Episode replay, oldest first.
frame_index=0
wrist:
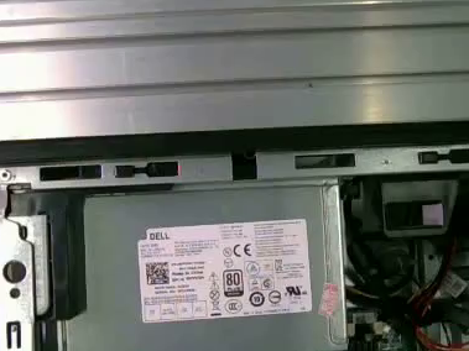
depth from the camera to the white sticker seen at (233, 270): 8.7 inches.
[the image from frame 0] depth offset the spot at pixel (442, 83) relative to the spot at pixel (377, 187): 6.7 inches.
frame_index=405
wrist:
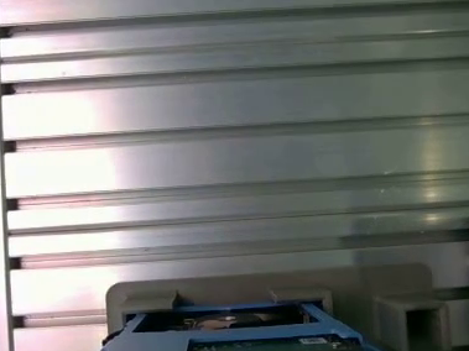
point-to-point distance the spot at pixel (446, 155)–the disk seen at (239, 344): 8.7 inches.
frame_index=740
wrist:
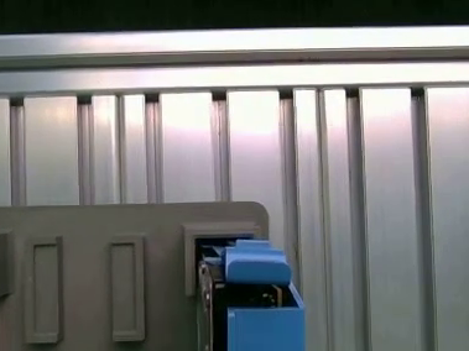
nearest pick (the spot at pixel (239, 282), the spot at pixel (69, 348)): The spot at pixel (239, 282).
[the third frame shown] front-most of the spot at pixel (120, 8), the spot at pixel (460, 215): The spot at pixel (460, 215).
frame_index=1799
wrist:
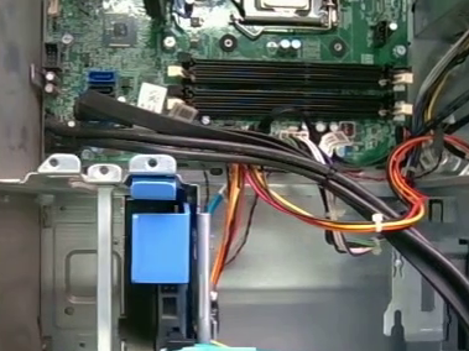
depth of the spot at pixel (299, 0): 13.4 inches.
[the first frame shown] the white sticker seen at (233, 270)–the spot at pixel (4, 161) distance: 4.4 inches.
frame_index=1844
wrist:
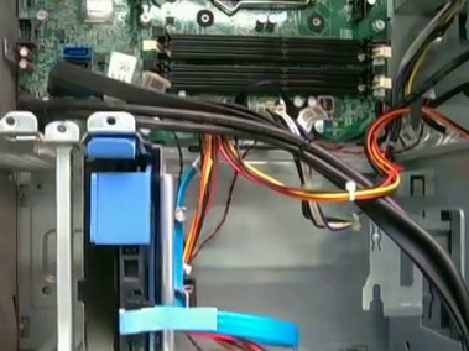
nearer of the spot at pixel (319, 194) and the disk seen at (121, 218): The disk seen at (121, 218).
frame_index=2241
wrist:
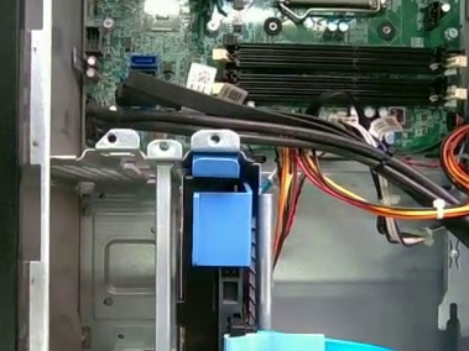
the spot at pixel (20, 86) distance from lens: 6.1 inches.
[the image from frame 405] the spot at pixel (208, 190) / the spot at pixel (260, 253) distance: 2.2 inches.
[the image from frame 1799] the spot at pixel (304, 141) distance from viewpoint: 11.9 inches.
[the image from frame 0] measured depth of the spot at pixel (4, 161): 8.2 inches.
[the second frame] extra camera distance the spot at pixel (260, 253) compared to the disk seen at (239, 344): 5.2 inches.
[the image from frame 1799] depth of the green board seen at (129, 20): 13.0 inches.
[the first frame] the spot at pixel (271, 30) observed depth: 15.7 inches.
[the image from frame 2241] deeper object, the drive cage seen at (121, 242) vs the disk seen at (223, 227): The drive cage.
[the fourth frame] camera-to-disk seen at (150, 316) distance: 7.2 inches.
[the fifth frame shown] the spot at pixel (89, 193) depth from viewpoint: 7.1 inches.
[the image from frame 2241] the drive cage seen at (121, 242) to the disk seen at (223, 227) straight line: 6.6 inches.
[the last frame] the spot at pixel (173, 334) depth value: 6.9 inches.
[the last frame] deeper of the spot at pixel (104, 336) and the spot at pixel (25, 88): The spot at pixel (104, 336).
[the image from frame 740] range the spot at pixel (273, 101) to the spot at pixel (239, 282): 7.2 inches.
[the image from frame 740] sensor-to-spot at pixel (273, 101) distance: 11.6 inches.
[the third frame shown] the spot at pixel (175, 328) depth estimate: 10.6 inches.
